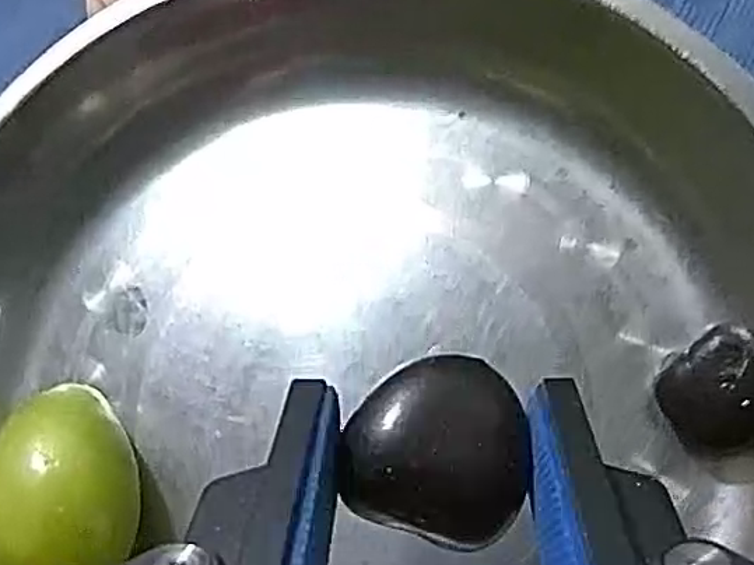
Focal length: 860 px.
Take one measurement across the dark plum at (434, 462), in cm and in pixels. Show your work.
Physical span ≈ 2.7 cm
Edges: (412, 533), (469, 356)
Apparent span = √((469 - 412)² + (533 - 356)²) = 186 px
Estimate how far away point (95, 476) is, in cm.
16.8
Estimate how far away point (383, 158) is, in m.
0.221
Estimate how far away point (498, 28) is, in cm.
21.1
